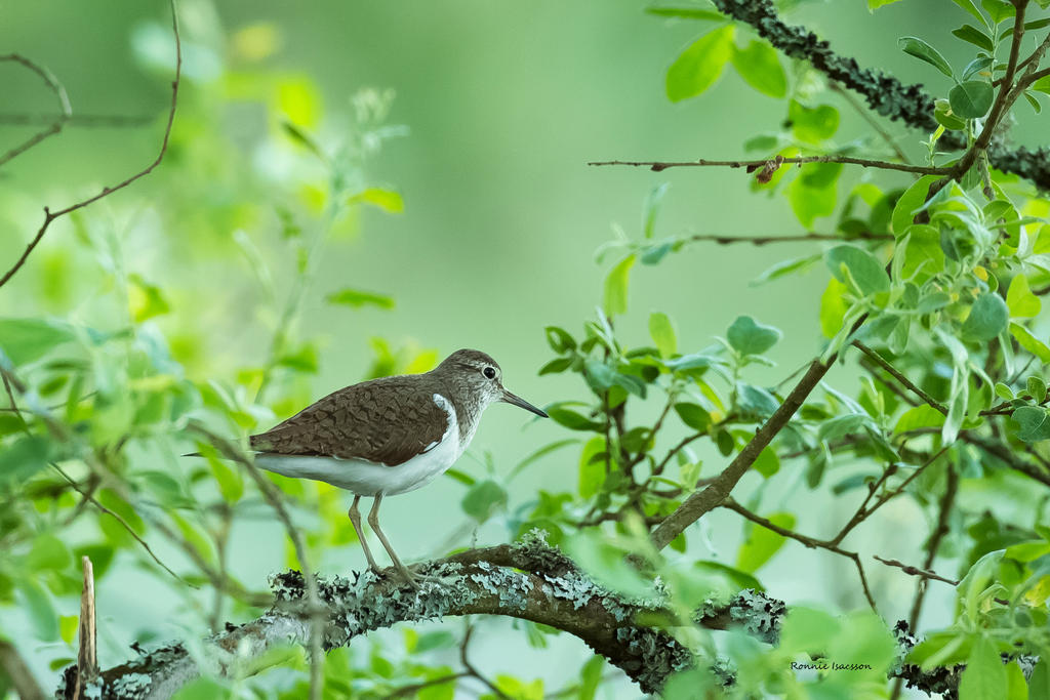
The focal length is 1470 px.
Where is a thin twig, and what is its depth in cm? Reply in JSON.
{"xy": [776, 162], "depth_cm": 63.6}
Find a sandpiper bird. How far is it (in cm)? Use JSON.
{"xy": [388, 434], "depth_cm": 77.4}
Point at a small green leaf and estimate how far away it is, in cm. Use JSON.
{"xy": [687, 13], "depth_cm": 81.6}
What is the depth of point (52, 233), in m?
1.07
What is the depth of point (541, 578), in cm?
70.4
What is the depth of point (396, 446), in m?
0.77
